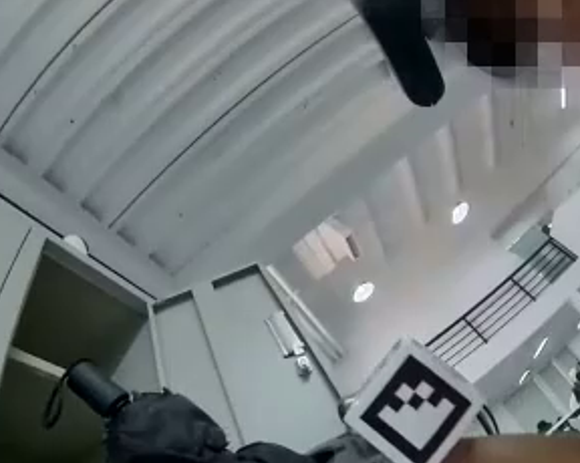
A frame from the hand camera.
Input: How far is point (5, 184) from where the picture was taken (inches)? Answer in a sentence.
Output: In this image, the depth of point (5, 184) is roughly 38.9 inches.
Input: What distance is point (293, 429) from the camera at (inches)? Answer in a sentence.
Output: The distance from the camera to point (293, 429) is 13.5 inches.
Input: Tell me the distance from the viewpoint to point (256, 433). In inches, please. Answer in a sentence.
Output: Point (256, 433) is at a depth of 13.2 inches.
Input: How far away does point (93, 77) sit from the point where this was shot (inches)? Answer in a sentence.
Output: Point (93, 77) is at a depth of 46.7 inches.
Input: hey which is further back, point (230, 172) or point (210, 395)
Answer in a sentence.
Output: As for point (230, 172) and point (210, 395), the farther away is point (230, 172).
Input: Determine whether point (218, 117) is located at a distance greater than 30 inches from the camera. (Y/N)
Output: Y
